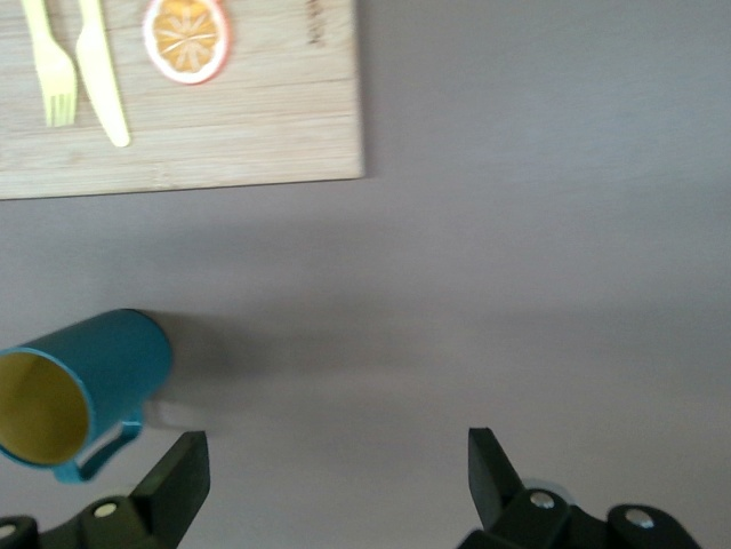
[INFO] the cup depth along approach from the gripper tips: 97 mm
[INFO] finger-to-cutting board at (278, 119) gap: 218 mm
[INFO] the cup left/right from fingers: Left 160 mm
